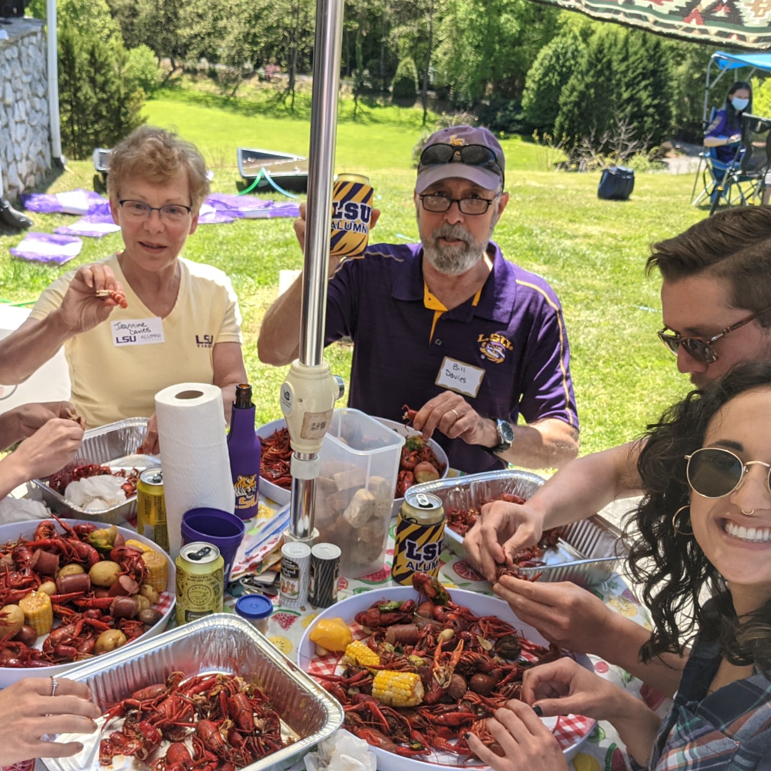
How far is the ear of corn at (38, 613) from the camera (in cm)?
187.8
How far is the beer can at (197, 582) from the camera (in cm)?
185.7
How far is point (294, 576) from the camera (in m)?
1.996
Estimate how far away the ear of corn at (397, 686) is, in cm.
167.0
